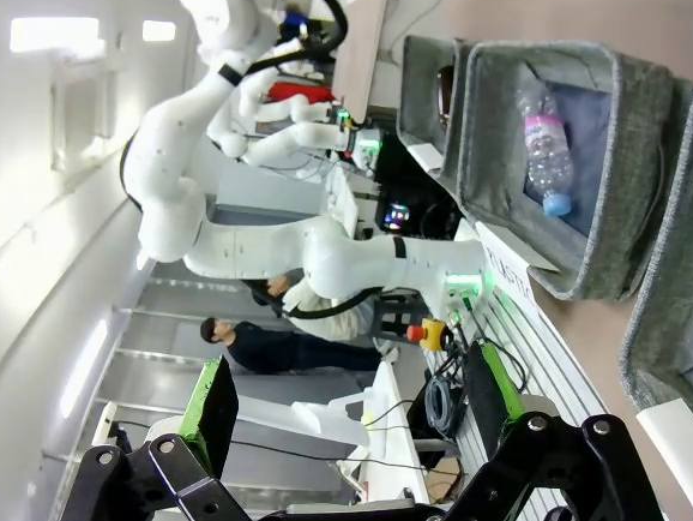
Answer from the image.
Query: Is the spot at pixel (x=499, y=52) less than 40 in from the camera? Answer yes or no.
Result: Yes.
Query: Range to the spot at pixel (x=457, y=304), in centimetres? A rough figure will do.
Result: Roughly 94 cm.
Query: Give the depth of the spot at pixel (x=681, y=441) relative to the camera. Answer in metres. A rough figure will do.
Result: I'd estimate 0.21 m.
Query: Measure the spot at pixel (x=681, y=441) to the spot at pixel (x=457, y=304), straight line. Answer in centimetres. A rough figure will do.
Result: Just about 73 cm.
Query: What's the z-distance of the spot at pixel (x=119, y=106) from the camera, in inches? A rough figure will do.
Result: 116 in.
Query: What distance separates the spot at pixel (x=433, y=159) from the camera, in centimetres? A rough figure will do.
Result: Depth: 73 cm.
